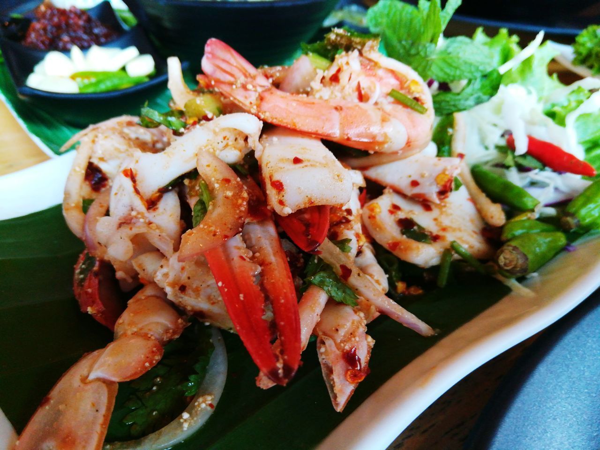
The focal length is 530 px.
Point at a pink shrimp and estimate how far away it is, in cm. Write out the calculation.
Location: (333, 98)
Edge pixels: (205, 73), (432, 118)
Apparent span = sqrt((432 - 205)^2 + (118 - 73)^2) = 231 px
True span: about 6.5 cm
Distance = focal length * true span / apparent span = 530 * 6.5 / 231 = 14.9 cm
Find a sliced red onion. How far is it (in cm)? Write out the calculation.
Location: (370, 289)
Edge pixels: (319, 246), (432, 334)
Apparent span = sqrt((432 - 319)^2 + (334 - 246)^2) = 143 px
True span: about 3.5 cm
Distance = focal length * true span / apparent span = 530 * 3.5 / 143 = 13.0 cm
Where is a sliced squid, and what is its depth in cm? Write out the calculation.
Location: (433, 224)
Edge pixels: (363, 220), (481, 232)
Apparent span = sqrt((481 - 363)^2 + (232 - 220)^2) = 119 px
True span: about 3.6 cm
Distance = focal length * true span / apparent span = 530 * 3.6 / 119 = 16.0 cm
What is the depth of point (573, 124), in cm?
20.1
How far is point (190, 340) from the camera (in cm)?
14.2
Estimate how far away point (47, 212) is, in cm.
17.1
